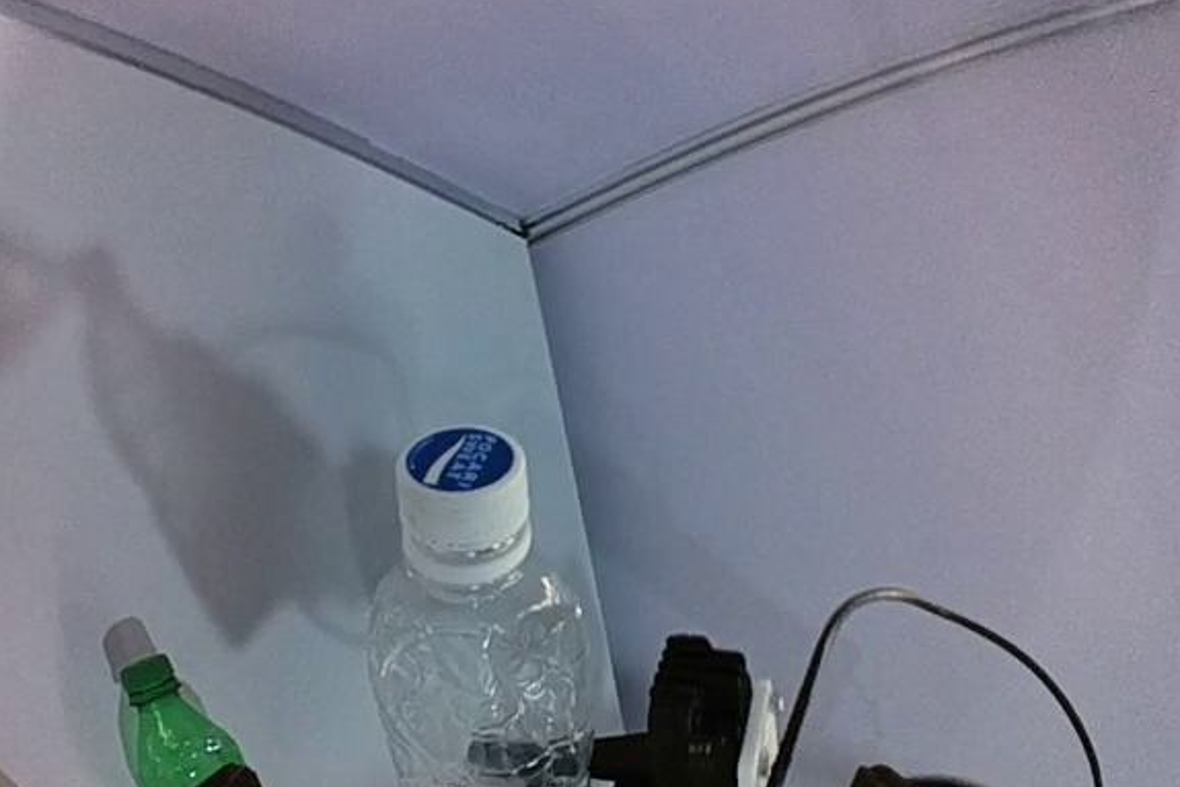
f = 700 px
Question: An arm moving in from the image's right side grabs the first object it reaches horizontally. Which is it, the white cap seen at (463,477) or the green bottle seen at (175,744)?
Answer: the white cap

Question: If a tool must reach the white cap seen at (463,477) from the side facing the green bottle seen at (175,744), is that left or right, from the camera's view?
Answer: left

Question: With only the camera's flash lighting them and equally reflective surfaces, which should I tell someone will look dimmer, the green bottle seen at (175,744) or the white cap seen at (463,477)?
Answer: the green bottle

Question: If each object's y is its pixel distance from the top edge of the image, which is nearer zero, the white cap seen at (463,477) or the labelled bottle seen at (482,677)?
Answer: the white cap

